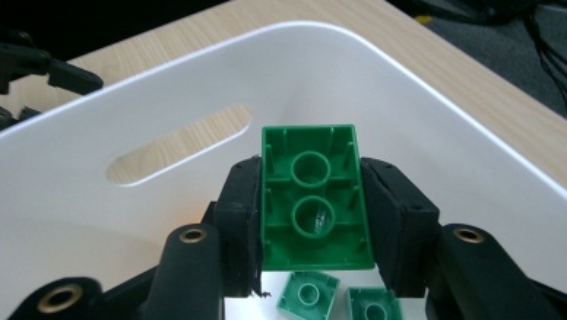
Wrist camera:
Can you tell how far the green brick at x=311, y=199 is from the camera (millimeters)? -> about 93 mm
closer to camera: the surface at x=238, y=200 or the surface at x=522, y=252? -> the surface at x=238, y=200
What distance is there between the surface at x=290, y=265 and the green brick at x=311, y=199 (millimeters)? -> about 20 mm
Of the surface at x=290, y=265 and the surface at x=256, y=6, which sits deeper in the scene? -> the surface at x=256, y=6
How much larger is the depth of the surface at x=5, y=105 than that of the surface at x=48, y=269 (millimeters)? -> about 190 mm
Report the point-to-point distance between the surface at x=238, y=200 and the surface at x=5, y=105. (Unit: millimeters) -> about 392 mm
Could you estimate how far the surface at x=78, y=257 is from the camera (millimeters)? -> about 165 mm
